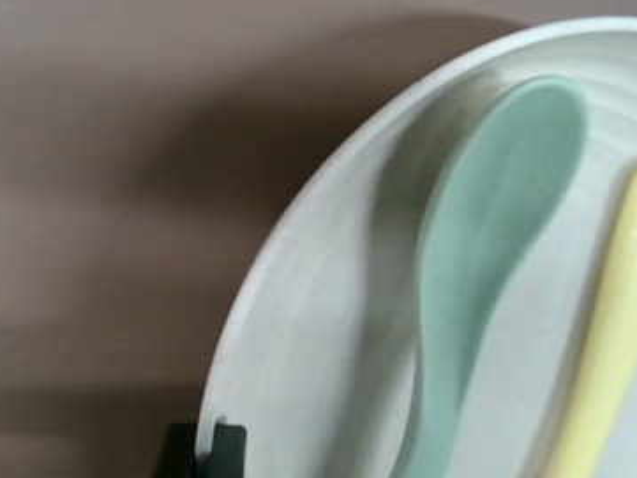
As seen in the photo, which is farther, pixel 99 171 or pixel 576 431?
pixel 576 431

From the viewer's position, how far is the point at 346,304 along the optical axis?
0.159 metres

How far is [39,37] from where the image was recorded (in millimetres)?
147

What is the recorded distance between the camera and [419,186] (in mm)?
156

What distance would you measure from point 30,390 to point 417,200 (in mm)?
106

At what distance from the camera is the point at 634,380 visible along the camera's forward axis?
20.8 cm

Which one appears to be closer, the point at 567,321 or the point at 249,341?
the point at 249,341

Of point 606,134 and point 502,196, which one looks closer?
point 502,196

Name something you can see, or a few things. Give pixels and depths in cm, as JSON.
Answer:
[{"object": "plate", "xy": [295, 314], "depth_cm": 15.4}, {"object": "fork", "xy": [606, 367], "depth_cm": 19.2}]

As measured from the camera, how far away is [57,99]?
0.498 ft

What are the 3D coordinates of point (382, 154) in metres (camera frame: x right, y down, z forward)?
(0.013, -0.018, 0.149)

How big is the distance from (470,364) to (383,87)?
71 mm

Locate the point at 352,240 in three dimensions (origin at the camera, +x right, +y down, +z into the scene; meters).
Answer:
(0.007, 0.000, 0.154)

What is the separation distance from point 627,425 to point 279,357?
0.391ft

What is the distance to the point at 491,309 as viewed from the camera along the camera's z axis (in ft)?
0.526

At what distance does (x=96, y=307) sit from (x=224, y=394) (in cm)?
4.4

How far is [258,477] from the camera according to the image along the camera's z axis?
6.31 inches

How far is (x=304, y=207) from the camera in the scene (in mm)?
140
